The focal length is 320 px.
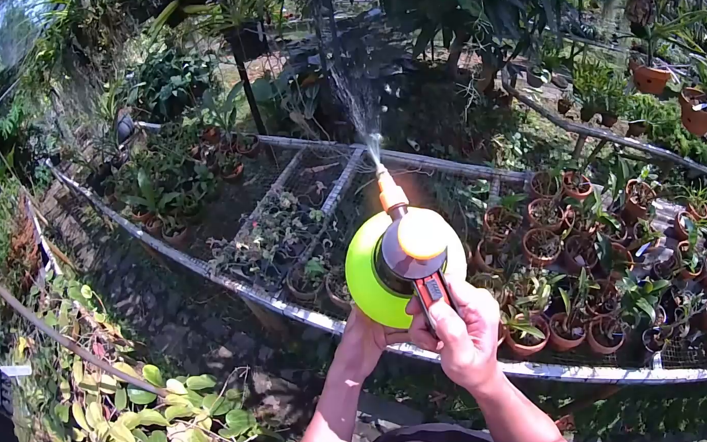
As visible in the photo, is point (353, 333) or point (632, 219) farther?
point (632, 219)

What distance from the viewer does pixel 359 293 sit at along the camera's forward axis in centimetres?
35.3

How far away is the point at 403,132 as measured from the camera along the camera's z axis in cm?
225.1

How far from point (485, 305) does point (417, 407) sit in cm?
133.5

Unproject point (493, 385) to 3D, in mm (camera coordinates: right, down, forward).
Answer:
(126, 158, 248)

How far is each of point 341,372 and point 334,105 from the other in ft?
6.232

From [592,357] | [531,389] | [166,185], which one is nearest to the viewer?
[592,357]

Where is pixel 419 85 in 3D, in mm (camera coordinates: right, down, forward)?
(482, -1037, 2212)

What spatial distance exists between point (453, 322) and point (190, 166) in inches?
64.55

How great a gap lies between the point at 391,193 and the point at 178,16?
2.375 feet

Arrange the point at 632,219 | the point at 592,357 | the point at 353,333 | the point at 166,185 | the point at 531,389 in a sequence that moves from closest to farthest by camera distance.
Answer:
1. the point at 353,333
2. the point at 592,357
3. the point at 632,219
4. the point at 531,389
5. the point at 166,185

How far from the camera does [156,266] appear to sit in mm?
1926

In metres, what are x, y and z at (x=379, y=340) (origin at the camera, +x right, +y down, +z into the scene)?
(0.036, 0.185, 0.463)

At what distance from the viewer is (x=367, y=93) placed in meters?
2.058

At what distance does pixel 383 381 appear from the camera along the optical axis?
4.370 feet

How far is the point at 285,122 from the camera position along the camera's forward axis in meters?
2.449

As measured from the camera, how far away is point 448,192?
4.909ft

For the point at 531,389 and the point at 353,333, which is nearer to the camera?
the point at 353,333

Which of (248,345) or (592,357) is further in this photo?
(248,345)

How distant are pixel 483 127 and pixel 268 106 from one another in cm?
181.8

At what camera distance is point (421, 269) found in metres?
0.234

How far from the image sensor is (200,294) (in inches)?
69.24

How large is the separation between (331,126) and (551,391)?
209.1 centimetres
